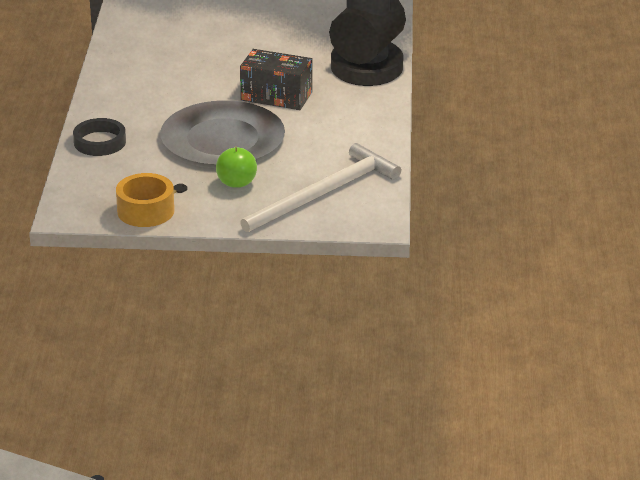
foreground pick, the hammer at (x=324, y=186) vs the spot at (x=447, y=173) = the hammer at (x=324, y=186)
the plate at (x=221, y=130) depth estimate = 3.48 m
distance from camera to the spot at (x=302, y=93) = 3.54 m
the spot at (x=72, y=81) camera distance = 5.41 m
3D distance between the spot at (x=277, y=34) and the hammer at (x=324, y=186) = 0.62 m
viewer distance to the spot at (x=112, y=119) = 3.47 m
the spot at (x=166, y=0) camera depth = 3.93 m
